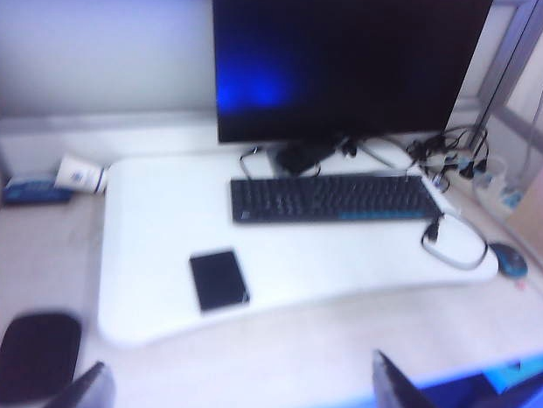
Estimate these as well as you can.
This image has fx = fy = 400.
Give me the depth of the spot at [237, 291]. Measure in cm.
About 65.2 centimeters from the camera.
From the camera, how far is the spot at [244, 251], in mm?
Close to 734 millimeters.
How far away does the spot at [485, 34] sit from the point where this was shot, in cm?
Close to 94.0 centimeters.
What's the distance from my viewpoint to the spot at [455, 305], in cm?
Approximately 75.2 centimeters.
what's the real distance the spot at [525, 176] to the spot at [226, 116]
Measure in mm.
Estimated: 723 millimeters.
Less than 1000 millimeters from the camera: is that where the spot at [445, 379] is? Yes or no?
yes
